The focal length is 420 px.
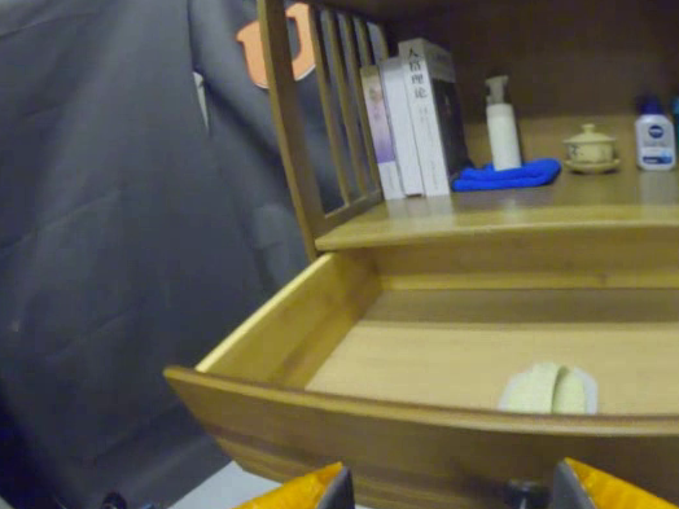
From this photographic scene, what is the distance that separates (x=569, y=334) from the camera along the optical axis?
36.3cm

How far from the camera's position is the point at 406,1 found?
541 mm

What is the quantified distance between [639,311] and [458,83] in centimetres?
53.3

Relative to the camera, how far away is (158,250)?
3.764 ft

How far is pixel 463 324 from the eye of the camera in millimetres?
445

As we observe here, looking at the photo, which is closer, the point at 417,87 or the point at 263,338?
the point at 263,338

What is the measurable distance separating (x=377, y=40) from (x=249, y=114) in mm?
649

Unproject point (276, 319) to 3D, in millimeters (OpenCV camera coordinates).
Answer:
(-64, 70, 405)

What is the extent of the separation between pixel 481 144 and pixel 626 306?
43.1 centimetres

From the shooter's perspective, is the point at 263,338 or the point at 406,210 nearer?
the point at 263,338

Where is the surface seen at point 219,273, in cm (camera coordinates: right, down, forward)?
(-38.5, 5.9, 128.8)

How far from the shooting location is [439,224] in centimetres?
44.3

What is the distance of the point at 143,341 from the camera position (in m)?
1.132

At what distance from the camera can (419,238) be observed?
43.4cm

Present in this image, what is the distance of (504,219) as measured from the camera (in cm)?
41.0

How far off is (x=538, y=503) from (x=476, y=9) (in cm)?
78.3

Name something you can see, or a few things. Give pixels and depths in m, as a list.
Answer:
- blue cloth (508, 176): 0.562 m
- little knob (524, 501): 0.165 m
- small lidded cup (591, 149): 0.525 m
- drawer (566, 443): 0.145 m
- countertop (579, 203): 0.410 m

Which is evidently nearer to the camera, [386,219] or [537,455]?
[537,455]
